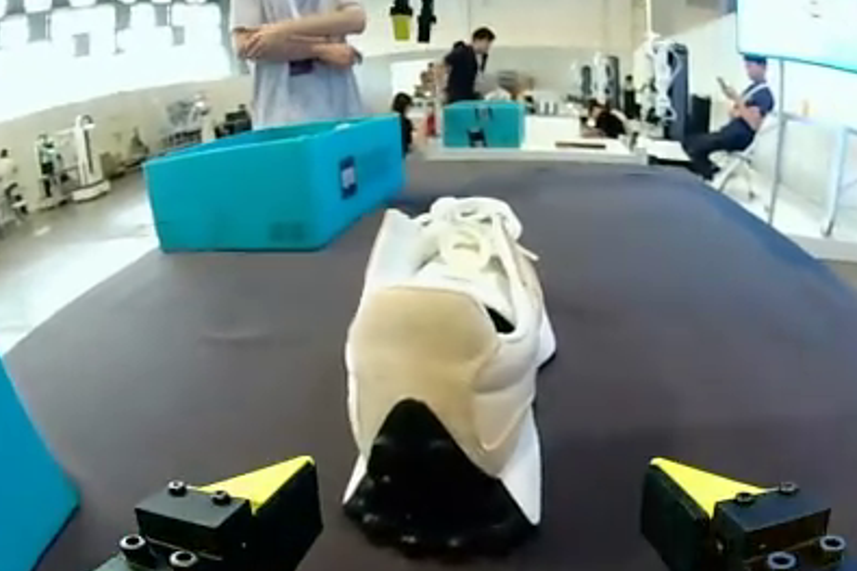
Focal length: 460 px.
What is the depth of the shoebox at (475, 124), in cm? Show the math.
Physical size ≈ 29.8 cm
Edges: (443, 124), (523, 124)
Size in pixels = 523 - 443 = 80 px
Depth = focal length × physical size / size in pixels = 460 × 29.8 / 80 = 171.3 cm
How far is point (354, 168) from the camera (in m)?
0.62
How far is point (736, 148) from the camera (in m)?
3.01
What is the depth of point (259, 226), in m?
0.53
